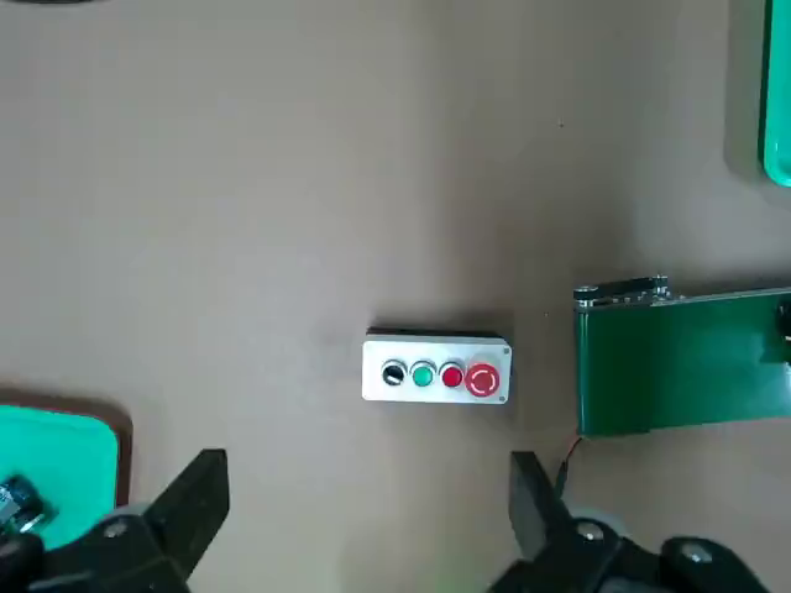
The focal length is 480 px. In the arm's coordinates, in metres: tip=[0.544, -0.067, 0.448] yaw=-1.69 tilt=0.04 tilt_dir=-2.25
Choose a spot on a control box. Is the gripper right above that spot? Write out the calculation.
Control box: pixel (408, 367)
Where the gripper would land: (384, 290)
Offset right in the image ≈ 0.027 m
Offset up in the image ≈ -0.079 m
Image right, in the arm's axes = (cos(yaw), sin(yaw)) = (cos(-1.69), sin(-1.69)) = (-0.119, -0.993)
Image up, in the arm's axes = (-sin(yaw), cos(yaw)) = (0.993, -0.119)
Move = offset right × image right + offset up × image up = 0.027 × (-0.119, -0.993) + (-0.079) × (0.993, -0.119) = (-0.082, -0.017) m
New position = tip + move = (0.544, -0.067) + (-0.082, -0.017) = (0.462, -0.084) m
Length of the move = √((-0.082)² + (-0.017)²) = 0.084 m
Lined up (within 0.02 m)? 0.084 ≥ 0.02, so no
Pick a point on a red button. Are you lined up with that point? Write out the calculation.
Red button: pixel (482, 379)
Where the gripper would land: (384, 290)
Offset right in the image ≈ 0.107 m
Offset up in the image ≈ -0.090 m
Image right, in the arm's axes = (cos(yaw), sin(yaw)) = (cos(-1.69), sin(-1.69)) = (-0.119, -0.993)
Image up, in the arm's axes = (-sin(yaw), cos(yaw)) = (0.993, -0.119)
Move = offset right × image right + offset up × image up = 0.107 × (-0.119, -0.993) + (-0.090) × (0.993, -0.119) = (-0.102, -0.096) m
New position = tip + move = (0.544, -0.067) + (-0.102, -0.096) = (0.442, -0.163) m
Length of the move = √((-0.102)² + (-0.096)²) = 0.140 m
Lined up (within 0.02 m)? 0.140 ≥ 0.02, so no
